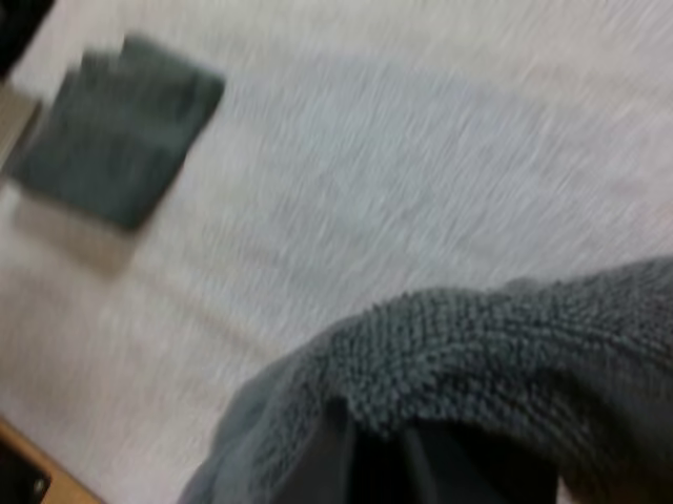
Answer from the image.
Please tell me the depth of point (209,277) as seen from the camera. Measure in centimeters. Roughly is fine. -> 47 cm
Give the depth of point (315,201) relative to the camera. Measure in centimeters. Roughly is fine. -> 46 cm
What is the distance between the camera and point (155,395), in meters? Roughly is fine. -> 0.47 m
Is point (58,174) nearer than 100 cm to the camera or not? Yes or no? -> yes
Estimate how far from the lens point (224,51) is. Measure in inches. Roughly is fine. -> 21 in
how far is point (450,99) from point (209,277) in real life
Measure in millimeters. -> 214 mm
